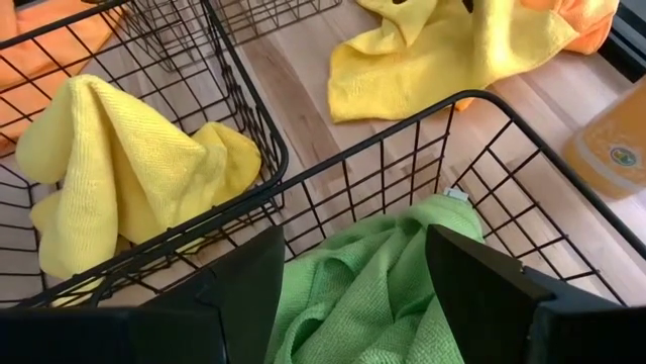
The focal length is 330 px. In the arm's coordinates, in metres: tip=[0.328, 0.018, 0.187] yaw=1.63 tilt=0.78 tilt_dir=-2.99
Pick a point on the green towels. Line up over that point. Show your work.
Green towels: pixel (373, 283)
Spot straight below the gripper: (362, 280)
Error right in the picture ≈ 0.007 m
Error up in the picture ≈ -0.002 m
Picture right, in the arm's axes = (cos(yaw), sin(yaw)) = (cos(1.63), sin(1.63)) = (-0.059, 0.998)
Picture up, in the arm's axes = (-sin(yaw), cos(yaw)) = (-0.998, -0.059)
Move = error right * picture right + error up * picture up = 0.007 * (-0.059, 0.998) + (-0.002) * (-0.998, -0.059) = (0.002, 0.007) m
Goal = tip + move = (0.328, 0.018) + (0.002, 0.007) = (0.330, 0.025) m
Length of the move = sqrt(0.002^2 + 0.007^2) = 0.007 m
Lined up before the move (within 0.02 m)? 0.007 < 0.02, so yes
